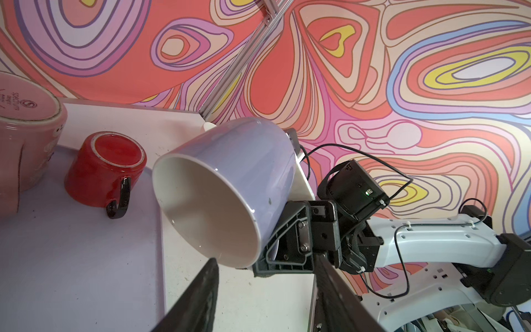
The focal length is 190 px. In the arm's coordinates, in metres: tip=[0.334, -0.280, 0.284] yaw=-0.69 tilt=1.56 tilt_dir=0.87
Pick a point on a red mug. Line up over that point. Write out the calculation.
Red mug: at (104, 169)
Where the gripper would land: below the picture
Error right in the picture ~ -0.139 m
Error up in the picture ~ 0.175 m
Picture right, in the arm's axes = (cos(yaw), sin(yaw)) = (cos(-0.69), sin(-0.69)) = (0.771, -0.637)
Picture up, in the arm's axes = (-sin(yaw), cos(yaw)) = (0.637, 0.771)
Move = error right * picture right + error up * picture up = -0.139 * (0.771, -0.637) + 0.175 * (0.637, 0.771) = (0.004, 0.223) m
Target = tip + move = (0.334, -0.280) + (0.004, 0.223) = (0.338, -0.057) m
Length of the move = sqrt(0.004**2 + 0.223**2) = 0.223 m
Lined up to begin with (within 0.02 m)? 0.223 >= 0.02, so no
